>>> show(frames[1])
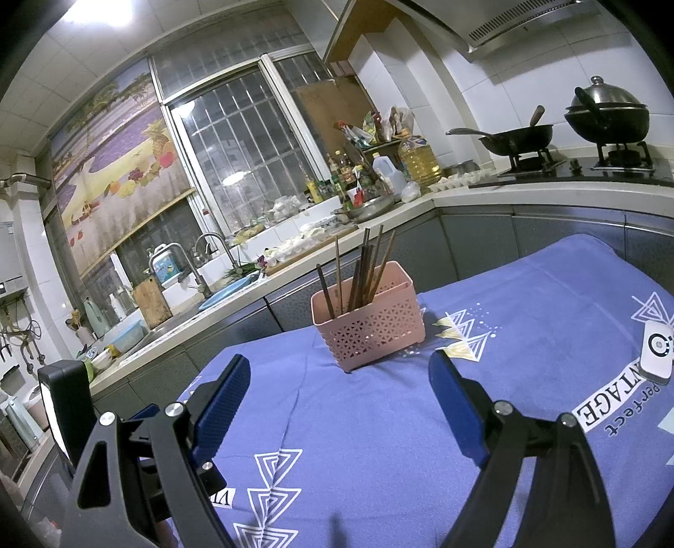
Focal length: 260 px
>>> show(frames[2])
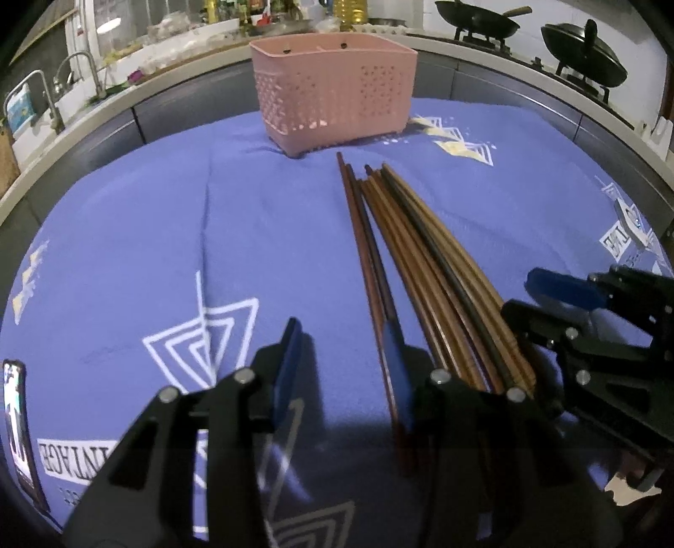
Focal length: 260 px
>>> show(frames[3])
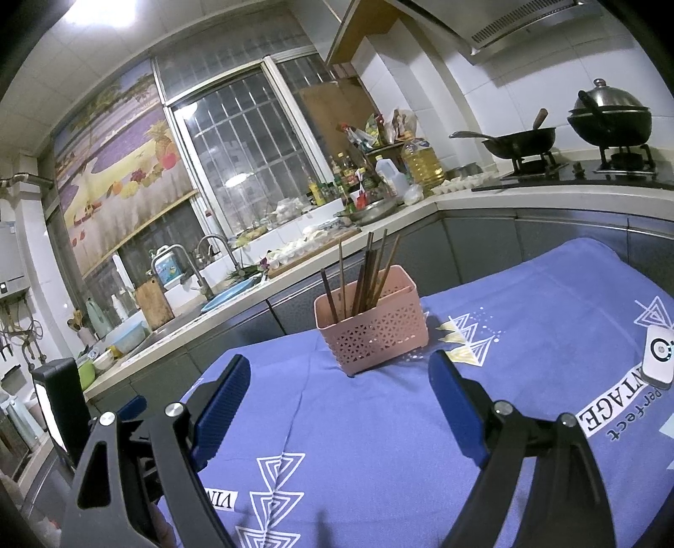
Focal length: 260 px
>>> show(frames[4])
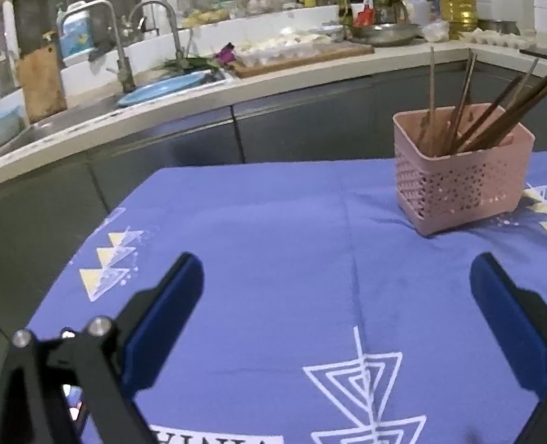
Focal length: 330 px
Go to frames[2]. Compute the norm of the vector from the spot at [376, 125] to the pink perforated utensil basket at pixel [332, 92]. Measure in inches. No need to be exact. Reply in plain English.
I get 3 inches.
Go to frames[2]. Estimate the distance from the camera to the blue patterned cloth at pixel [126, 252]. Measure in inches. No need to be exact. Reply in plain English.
7 inches or so.
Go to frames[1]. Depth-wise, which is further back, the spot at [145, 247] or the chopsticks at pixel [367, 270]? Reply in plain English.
Looks like the spot at [145, 247].
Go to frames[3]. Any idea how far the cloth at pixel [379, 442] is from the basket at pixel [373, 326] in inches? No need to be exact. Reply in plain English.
Close to 7 inches.
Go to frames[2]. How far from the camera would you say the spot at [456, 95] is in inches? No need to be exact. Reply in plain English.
It's roughly 23 inches from the lens.
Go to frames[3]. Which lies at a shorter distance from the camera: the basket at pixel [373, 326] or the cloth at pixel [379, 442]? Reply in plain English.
The cloth is the nearer one.
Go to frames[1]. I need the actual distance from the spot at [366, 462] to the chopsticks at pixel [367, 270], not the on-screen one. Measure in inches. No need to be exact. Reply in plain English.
10 inches or so.
